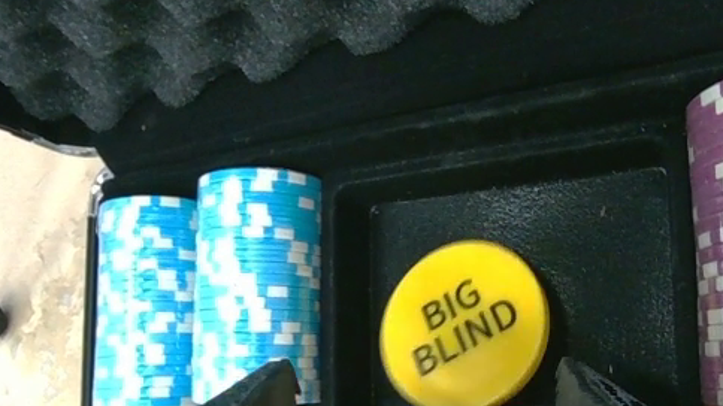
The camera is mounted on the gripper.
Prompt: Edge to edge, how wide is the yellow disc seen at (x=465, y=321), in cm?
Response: 5.1 cm.

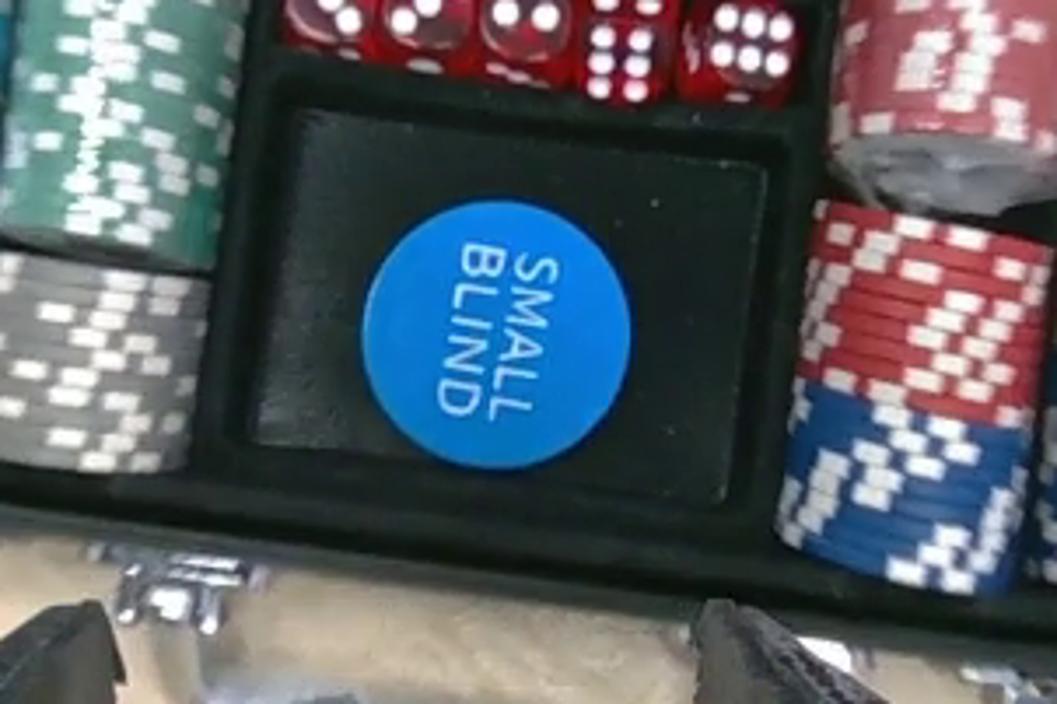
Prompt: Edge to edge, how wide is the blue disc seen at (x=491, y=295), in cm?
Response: 4.9 cm.

